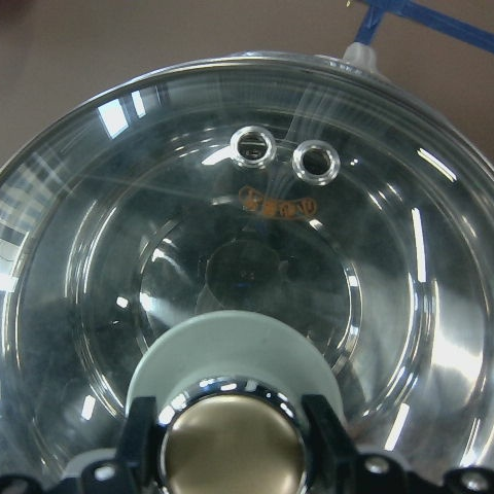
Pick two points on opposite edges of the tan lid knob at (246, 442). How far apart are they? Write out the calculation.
Real size ≈ 3.9 cm
Edges: (163, 442), (303, 442)
Size in pixels = 303 − 163 = 140 px
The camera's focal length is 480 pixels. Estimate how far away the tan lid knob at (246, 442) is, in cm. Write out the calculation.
Depth = focal length × real size / size in pixels = 480 × 3.9 / 140 = 13.4 cm
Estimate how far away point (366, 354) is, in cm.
25.4
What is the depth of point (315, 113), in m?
0.197
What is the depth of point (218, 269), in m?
0.276
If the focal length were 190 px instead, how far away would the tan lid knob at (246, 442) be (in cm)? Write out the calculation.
Depth = focal length × real size / size in pixels = 190 × 3.9 / 140 = 5.3 cm
